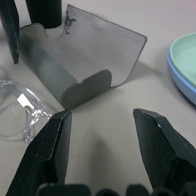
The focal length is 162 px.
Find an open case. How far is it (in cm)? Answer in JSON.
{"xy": [78, 57], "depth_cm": 21.0}
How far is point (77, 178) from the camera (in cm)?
10.5
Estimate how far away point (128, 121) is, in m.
0.140
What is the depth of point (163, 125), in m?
0.073
